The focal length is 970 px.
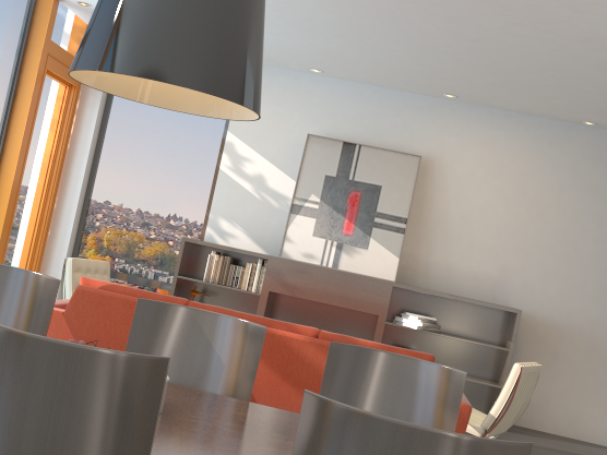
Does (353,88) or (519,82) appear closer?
(519,82)

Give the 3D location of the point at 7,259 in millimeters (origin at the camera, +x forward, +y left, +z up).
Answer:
(9577, 2968, -317)

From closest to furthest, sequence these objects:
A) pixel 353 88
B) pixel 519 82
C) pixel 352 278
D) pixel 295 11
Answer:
pixel 295 11 → pixel 519 82 → pixel 352 278 → pixel 353 88

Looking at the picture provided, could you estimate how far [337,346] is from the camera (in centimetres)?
338

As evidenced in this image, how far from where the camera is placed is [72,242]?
1043 cm

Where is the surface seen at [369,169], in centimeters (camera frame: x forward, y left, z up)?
(1005, -68, 60)

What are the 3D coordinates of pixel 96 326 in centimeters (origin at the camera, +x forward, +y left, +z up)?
(547, 118, -57)

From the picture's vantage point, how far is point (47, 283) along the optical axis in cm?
351

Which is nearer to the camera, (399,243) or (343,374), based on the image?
(343,374)

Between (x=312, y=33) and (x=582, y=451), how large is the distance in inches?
181

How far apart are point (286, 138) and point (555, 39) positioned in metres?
3.82

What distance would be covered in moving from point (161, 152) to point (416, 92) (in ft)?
9.24

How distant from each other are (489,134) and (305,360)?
542 centimetres

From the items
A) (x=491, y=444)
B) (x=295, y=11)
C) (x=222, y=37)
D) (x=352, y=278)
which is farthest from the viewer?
(x=352, y=278)

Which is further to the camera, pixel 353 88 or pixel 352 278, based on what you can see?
pixel 353 88

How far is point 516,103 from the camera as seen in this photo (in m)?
9.64

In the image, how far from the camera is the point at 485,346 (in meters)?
9.89

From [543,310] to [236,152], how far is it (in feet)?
11.8

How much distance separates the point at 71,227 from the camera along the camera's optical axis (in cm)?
1033

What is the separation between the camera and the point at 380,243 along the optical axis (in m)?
9.87

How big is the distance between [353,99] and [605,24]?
4074mm

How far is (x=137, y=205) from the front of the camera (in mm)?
10489

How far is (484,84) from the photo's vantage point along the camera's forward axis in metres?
9.09
